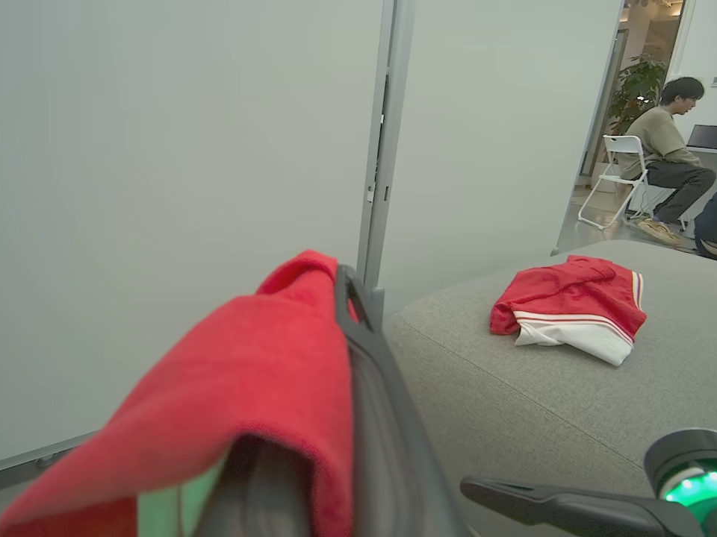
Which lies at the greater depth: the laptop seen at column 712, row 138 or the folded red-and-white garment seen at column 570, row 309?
The laptop, I'd say.
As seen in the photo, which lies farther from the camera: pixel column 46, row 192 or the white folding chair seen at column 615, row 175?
The white folding chair seen at column 615, row 175 is further.
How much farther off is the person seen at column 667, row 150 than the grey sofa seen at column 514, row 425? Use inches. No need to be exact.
86 inches more distance.
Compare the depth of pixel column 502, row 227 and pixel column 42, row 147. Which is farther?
Pixel column 502, row 227, it's more distant.
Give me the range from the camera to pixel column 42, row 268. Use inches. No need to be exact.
19 inches from the camera.
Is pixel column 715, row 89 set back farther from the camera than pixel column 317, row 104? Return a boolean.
True
